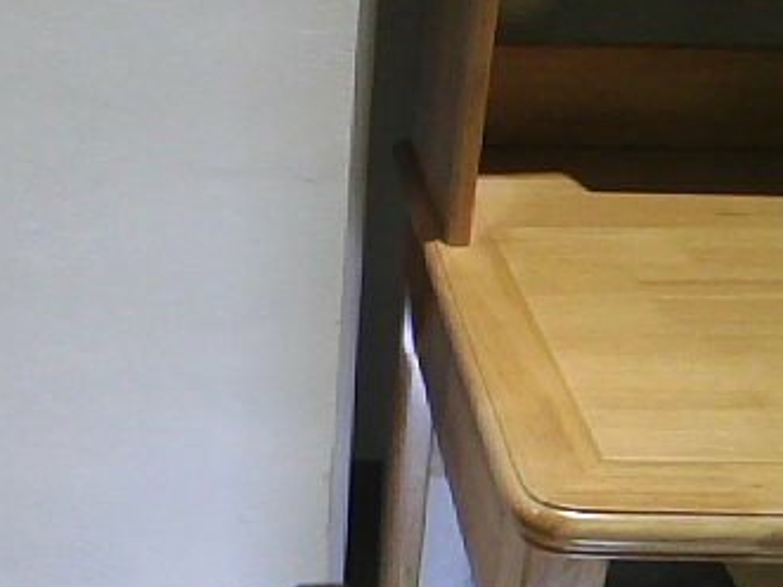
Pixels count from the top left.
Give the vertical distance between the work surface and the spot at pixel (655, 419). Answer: approx. 0.0cm
